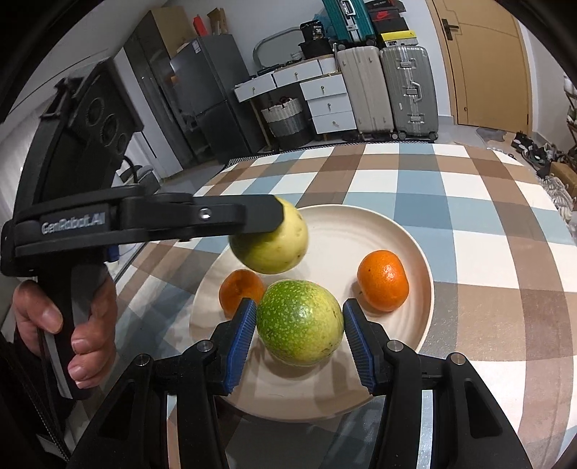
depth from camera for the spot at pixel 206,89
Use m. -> 1.545 meters.
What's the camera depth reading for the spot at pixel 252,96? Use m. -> 1.515 meters.
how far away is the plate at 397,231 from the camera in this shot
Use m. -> 0.173 meters.
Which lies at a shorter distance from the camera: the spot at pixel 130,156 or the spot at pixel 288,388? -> The spot at pixel 288,388.
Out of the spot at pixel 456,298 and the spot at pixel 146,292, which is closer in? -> The spot at pixel 456,298.
